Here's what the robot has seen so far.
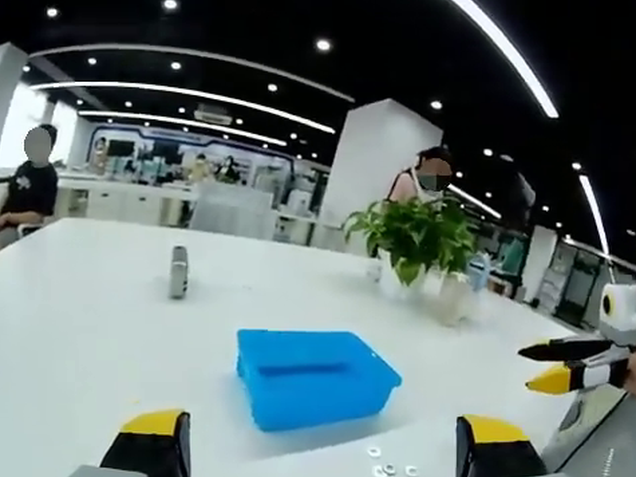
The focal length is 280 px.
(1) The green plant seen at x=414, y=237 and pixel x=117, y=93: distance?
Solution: Approx. 5826 mm.
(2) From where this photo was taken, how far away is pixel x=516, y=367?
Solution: Approx. 488 mm.
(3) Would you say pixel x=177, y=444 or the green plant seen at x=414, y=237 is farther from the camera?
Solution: The green plant seen at x=414, y=237.
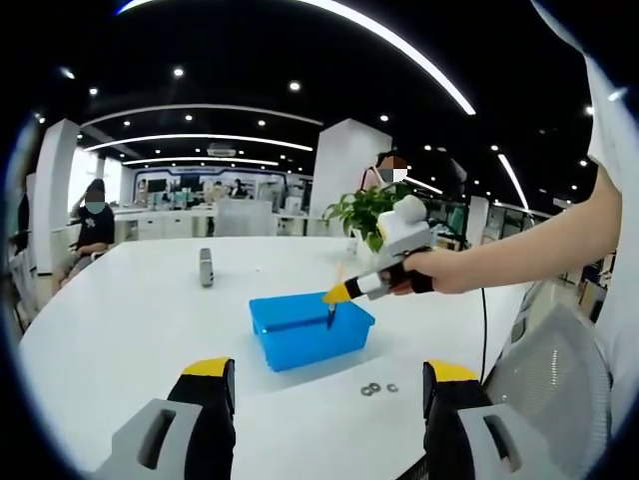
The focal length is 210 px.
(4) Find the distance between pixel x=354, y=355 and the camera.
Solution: Approx. 300 mm.
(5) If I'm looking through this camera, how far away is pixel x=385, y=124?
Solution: Approx. 3015 mm.
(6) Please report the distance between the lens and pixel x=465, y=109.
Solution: Approx. 1465 mm.
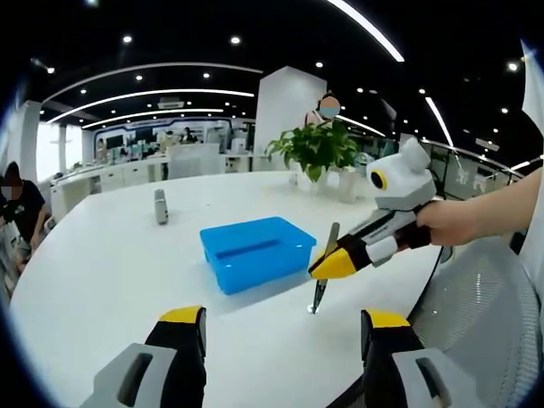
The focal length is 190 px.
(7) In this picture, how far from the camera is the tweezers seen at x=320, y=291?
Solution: Approx. 203 mm.
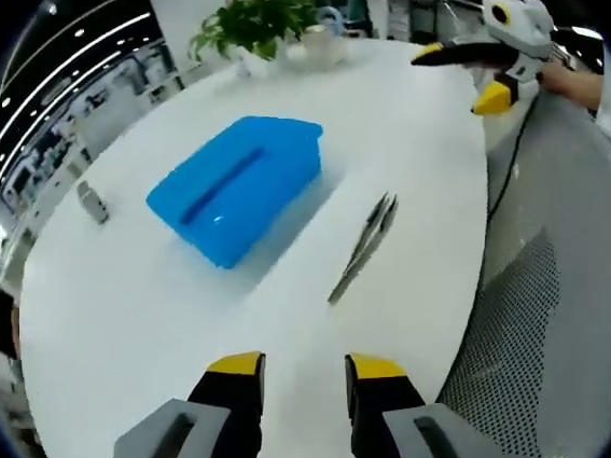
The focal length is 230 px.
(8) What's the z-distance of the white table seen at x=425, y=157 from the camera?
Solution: Approx. 246 mm.
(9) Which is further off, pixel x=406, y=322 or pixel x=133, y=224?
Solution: Pixel x=133, y=224.
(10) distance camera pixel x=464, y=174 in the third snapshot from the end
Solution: Approx. 1630 mm.
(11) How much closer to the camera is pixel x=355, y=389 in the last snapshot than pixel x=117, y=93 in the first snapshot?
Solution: 3735 mm.
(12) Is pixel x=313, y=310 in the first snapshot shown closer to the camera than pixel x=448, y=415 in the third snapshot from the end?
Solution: No.
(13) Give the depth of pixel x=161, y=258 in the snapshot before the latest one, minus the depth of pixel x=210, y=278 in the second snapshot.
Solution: -138 mm.
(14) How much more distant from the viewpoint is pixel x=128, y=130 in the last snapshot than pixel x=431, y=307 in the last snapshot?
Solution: Approx. 514 mm.
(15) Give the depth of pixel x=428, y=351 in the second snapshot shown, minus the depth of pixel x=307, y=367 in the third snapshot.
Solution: 176 mm.
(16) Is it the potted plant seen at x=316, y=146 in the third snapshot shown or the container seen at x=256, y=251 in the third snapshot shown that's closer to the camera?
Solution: The container.
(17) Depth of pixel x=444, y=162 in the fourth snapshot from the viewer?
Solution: Approx. 238 mm.
